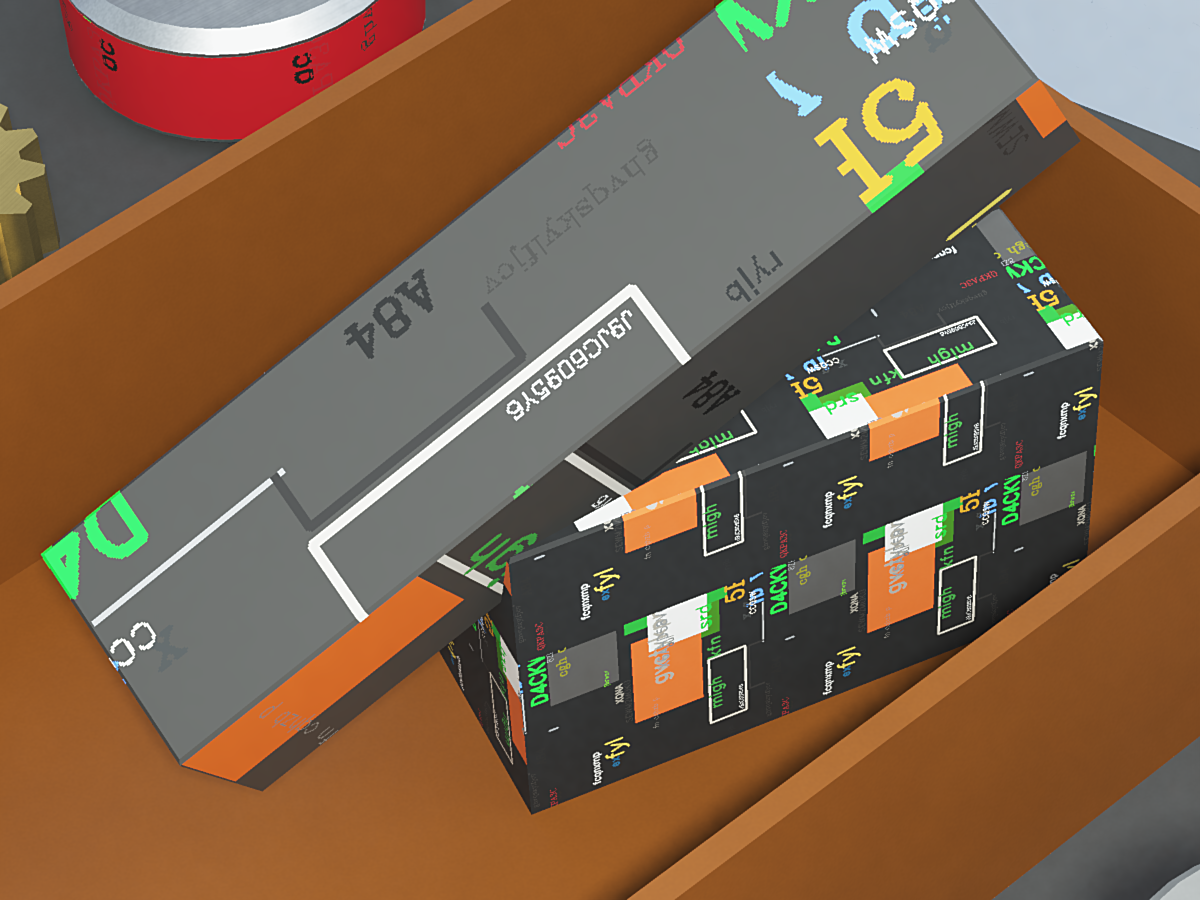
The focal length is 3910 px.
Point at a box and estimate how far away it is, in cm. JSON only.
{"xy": [546, 360], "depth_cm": 68.9}
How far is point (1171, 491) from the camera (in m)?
0.814
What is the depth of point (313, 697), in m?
0.707
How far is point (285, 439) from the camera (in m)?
0.701
